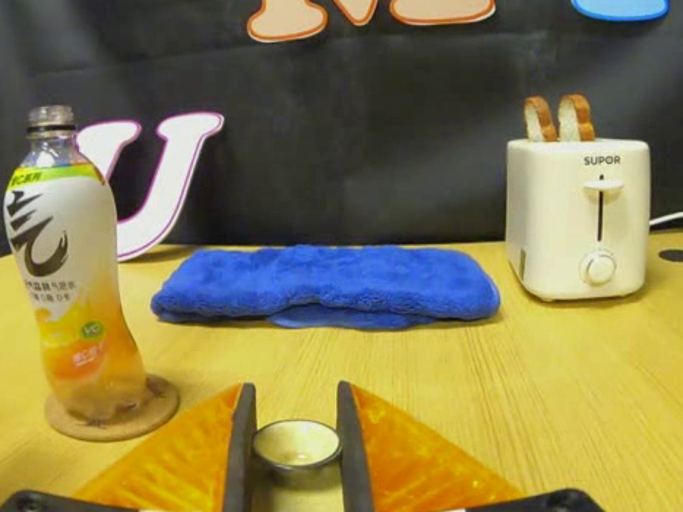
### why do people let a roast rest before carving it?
resting helps the meat hold on to its juices when you cut it.

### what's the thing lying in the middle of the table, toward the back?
it's a folded blue towel.

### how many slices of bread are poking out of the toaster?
there are two slices of bread.

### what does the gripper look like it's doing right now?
it seems to be holding a small cup between its two fingers.

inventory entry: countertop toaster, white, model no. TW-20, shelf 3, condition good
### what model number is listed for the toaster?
TW-20

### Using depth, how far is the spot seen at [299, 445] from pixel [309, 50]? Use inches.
24.8

